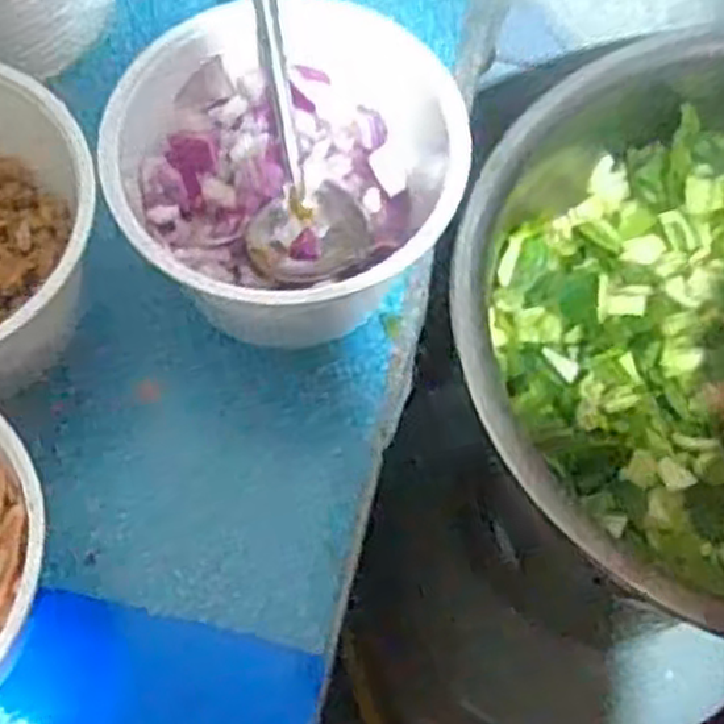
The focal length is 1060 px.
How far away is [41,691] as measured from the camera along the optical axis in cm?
48.1

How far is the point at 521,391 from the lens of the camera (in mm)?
574

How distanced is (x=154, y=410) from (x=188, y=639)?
122 millimetres

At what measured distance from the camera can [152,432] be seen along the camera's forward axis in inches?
21.36

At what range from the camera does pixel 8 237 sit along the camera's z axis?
53.4 centimetres

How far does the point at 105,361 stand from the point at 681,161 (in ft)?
1.165

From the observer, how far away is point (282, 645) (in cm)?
49.3

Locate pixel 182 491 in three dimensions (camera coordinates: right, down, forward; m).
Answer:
(-0.093, 0.067, 0.533)

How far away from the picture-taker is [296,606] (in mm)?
503

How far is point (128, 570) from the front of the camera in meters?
0.508

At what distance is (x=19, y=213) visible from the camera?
540 millimetres

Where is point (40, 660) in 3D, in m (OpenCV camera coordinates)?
(-0.154, 0.142, 0.487)

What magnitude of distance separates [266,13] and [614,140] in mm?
247

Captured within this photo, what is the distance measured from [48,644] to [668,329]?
37.8 centimetres

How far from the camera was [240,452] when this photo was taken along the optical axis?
0.543 metres

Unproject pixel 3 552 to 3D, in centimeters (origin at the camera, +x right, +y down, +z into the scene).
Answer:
(-15.3, 8.1, 43.6)
